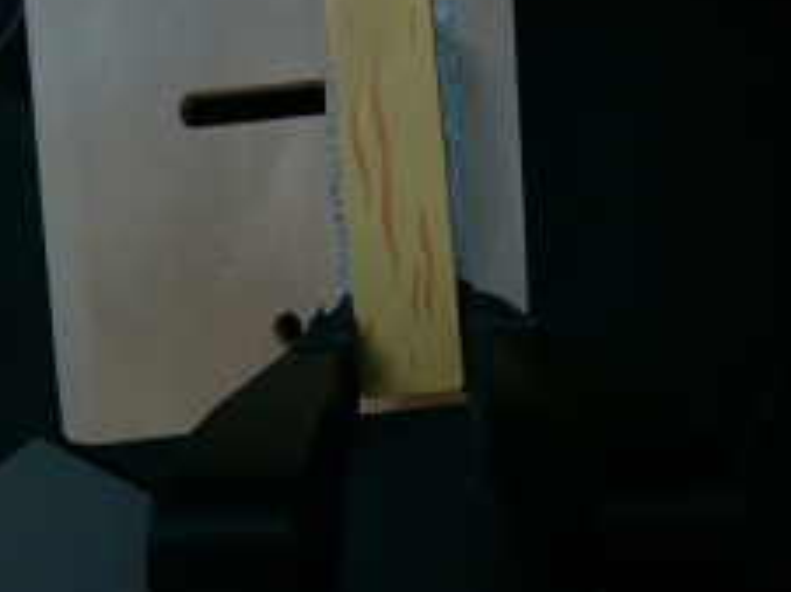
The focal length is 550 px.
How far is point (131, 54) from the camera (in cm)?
16.4
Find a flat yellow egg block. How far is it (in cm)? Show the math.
Pixel: (397, 173)
Edges: (339, 188), (447, 178)
Apparent size = √((447 − 339)² + (188 − 178)²) = 108 px
Actual size ≈ 2.4 cm
Depth = focal length × actual size ÷ apparent size = 550 × 2.4 ÷ 108 = 12.2 cm
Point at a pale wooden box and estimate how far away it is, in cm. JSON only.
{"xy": [267, 103], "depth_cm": 17.8}
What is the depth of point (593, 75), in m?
0.292
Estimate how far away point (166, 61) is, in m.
0.164
